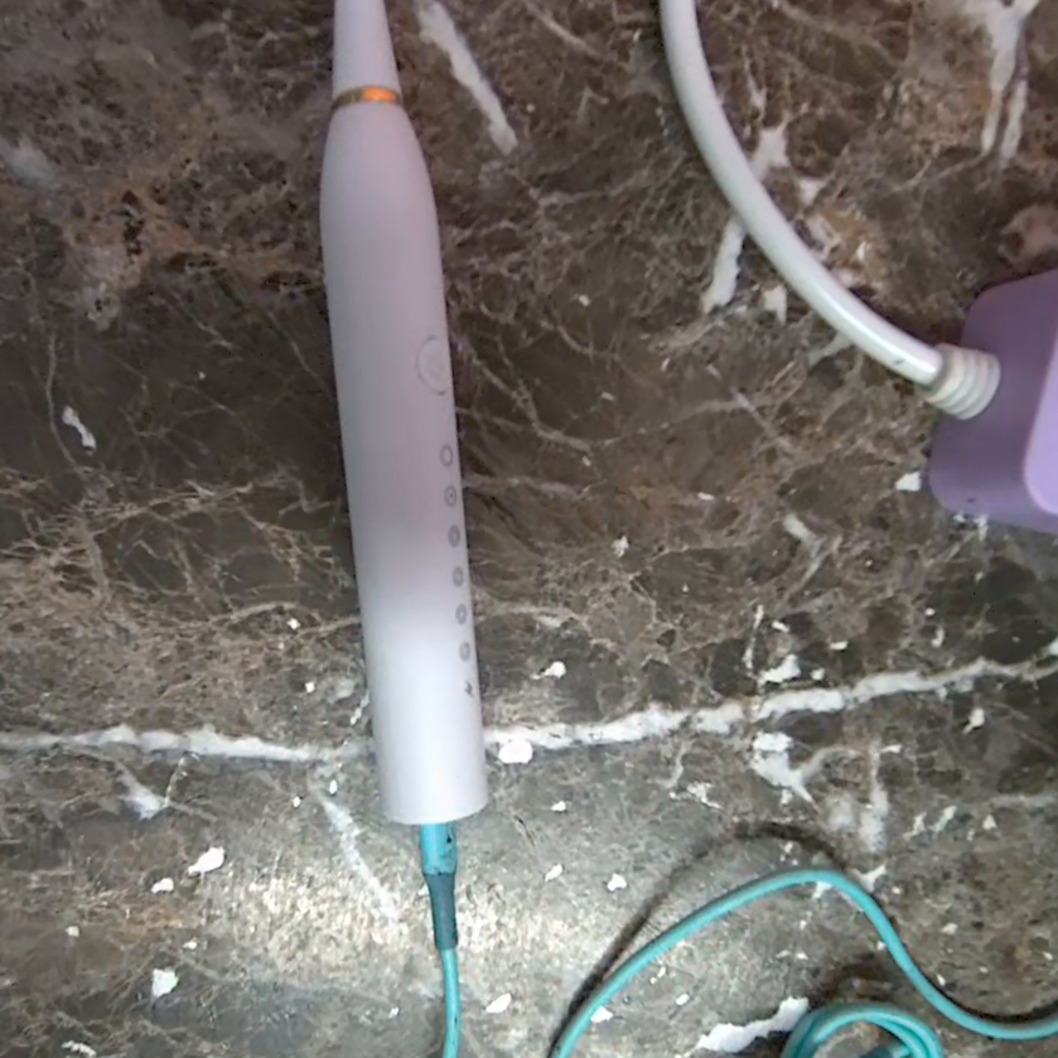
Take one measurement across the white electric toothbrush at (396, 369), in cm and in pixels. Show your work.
True size ≈ 2.3 cm
Edge pixels: (336, 375), (449, 365)
Apparent size = √((449 - 336)² + (375 - 365)²) = 113 px
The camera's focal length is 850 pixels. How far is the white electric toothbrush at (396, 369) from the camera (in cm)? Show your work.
Distance from the camera = focal length × true size / apparent size = 850 × 2.3 / 113 = 17.3 cm
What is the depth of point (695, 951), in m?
0.22
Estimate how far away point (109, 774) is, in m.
0.20
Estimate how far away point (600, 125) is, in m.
0.18
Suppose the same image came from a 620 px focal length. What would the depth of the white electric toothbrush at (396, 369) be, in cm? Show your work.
Distance from the camera = focal length × true size / apparent size = 620 × 2.3 / 113 = 12.6 cm
